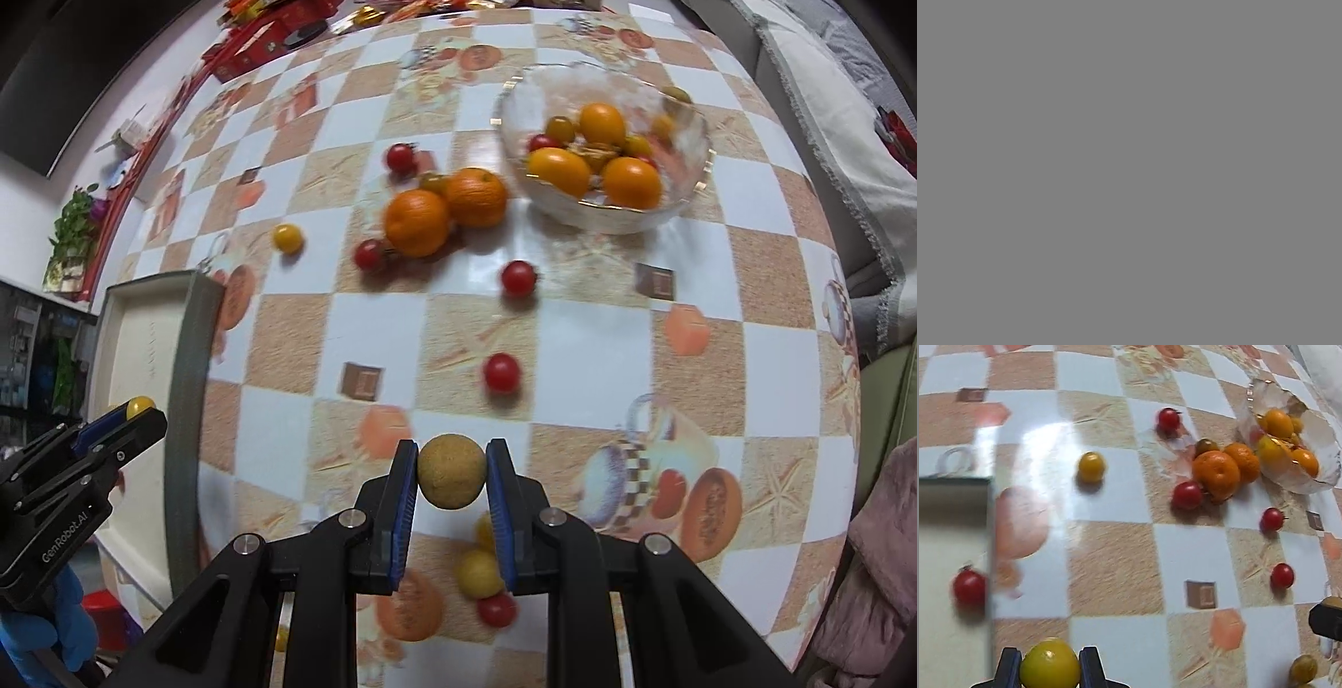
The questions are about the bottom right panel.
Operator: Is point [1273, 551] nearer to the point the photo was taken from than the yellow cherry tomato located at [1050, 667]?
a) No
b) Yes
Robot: a)
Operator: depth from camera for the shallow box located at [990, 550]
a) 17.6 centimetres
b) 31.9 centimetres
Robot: a)
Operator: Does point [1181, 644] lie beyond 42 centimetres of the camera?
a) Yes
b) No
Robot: b)
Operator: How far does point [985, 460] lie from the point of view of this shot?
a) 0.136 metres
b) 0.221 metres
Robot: b)
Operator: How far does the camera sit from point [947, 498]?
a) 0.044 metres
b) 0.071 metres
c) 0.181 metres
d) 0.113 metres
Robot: c)
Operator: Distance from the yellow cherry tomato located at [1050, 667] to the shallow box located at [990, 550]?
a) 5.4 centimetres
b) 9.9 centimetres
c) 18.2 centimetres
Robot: b)
